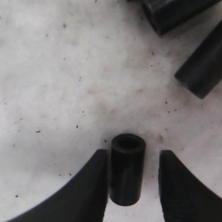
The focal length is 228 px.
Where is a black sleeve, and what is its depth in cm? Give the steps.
Location: (127, 169)
Opposite edges: (122, 205), (129, 133)
Size in pixels = sqrt((129 - 122)**2 + (205 - 133)**2) = 72 px
Actual size ~ 3.7 cm
Depth = focal length * actual size / size in pixels = 228 * 3.7 / 72 = 11.7 cm
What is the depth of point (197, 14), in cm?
9.2
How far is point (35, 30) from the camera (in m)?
0.097
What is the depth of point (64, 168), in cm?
12.6
